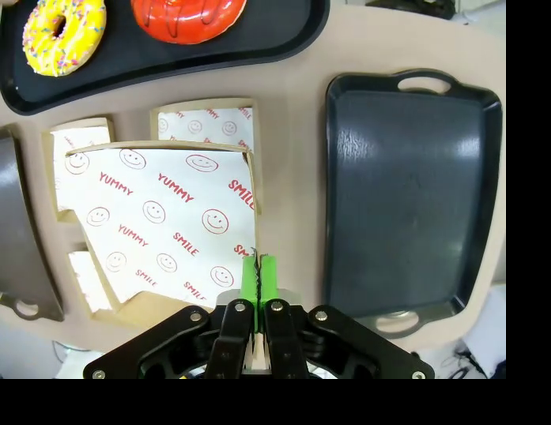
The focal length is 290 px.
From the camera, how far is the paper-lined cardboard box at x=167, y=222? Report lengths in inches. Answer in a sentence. I'd say 6.3 inches.
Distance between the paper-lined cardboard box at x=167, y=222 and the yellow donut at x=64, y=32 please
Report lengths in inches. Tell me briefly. approx 12.9 inches
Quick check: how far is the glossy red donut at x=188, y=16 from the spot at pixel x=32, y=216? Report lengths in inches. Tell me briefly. Somewhere around 16.7 inches.
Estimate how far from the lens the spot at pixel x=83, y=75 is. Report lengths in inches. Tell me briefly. 13.2 inches from the camera.
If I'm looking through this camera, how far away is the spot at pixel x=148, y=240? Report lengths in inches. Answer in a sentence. Its depth is about 6.7 inches.
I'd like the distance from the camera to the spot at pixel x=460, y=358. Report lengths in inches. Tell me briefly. Looks like 64.6 inches.
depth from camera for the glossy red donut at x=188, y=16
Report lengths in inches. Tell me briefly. Roughly 10.2 inches from the viewpoint.
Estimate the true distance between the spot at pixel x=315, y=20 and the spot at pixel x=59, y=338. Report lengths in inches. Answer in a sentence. The distance is about 30.9 inches.
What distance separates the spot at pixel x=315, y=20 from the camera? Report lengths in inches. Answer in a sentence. I'd say 11.8 inches.
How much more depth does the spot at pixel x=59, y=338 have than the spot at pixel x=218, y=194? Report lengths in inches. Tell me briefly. Approximately 13.7 inches.
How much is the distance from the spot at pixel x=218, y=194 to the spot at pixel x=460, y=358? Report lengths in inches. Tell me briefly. Around 104.2 inches.
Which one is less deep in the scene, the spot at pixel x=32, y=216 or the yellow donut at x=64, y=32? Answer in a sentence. I'd say the yellow donut at x=64, y=32.
